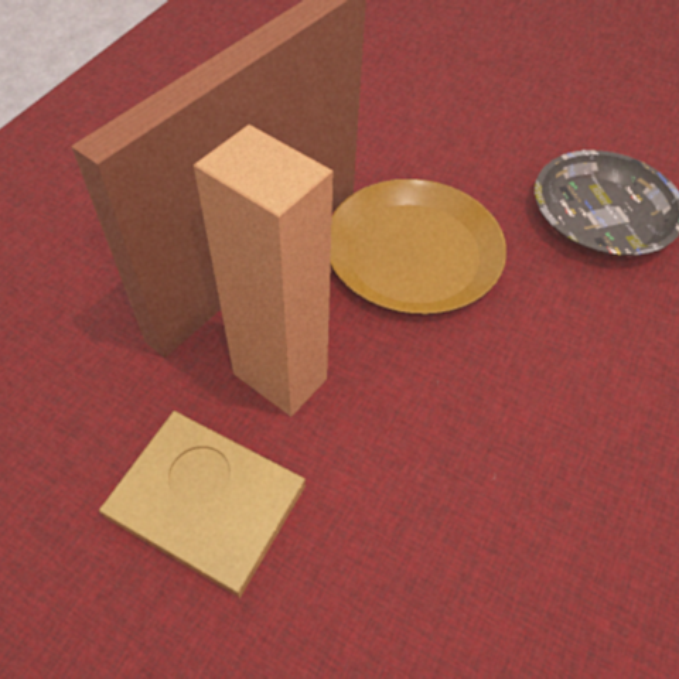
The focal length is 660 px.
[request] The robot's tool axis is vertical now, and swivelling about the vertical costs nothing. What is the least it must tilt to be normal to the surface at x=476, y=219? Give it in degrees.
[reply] 34°
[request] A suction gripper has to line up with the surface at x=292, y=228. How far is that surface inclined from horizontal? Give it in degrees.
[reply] 90°
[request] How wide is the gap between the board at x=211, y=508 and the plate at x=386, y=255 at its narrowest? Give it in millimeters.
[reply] 137 millimeters
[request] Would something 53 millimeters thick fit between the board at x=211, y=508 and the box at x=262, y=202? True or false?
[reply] False
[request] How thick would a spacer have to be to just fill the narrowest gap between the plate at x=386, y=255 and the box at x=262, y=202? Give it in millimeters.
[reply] 63 millimeters
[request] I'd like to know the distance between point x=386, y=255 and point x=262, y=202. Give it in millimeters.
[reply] 235 millimeters
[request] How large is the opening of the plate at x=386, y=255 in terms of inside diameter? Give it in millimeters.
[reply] 133 millimeters
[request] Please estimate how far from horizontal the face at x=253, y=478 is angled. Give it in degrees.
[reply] 0°
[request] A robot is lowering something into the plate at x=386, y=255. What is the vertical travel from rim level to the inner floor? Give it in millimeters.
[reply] 11 millimeters
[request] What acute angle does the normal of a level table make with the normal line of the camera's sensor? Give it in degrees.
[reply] 34°
